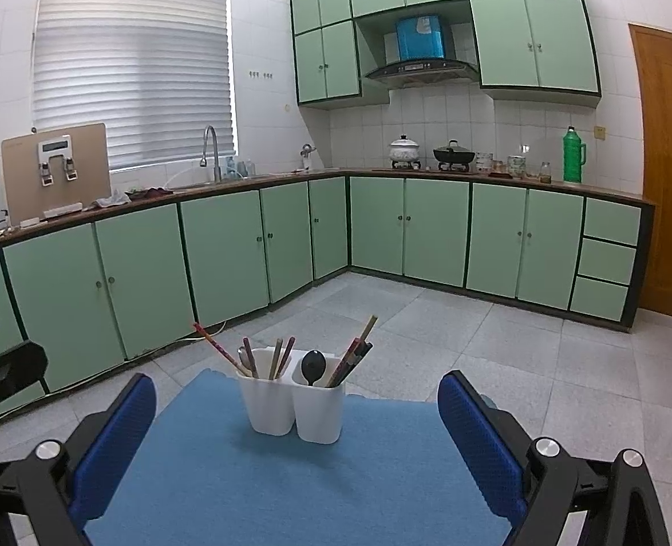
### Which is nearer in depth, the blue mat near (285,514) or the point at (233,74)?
the blue mat near (285,514)

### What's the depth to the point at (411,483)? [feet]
1.3 feet

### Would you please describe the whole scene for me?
This is a kitchen with pale green cupboards, a dark-edged counter running around the corner, and a window covered by a closed blind. Pots and jars stand on the counter near a range hood, and the floor is tiled in light grey. In the foreground, two white containers holding utensils and sticks stand on a blue surface between two dark gripper fingers with blue pads.

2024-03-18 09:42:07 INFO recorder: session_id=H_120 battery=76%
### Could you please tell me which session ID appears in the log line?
The session ID in the log line is H_120.

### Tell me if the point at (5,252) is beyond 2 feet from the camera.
yes

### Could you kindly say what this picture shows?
The picture shows a kitchen with green cupboards, seen from behind a gripper facing a blue surface with two white containers of utensils and sticks on it.

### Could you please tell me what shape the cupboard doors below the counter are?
The cupboard doors below the counter are rectangular.

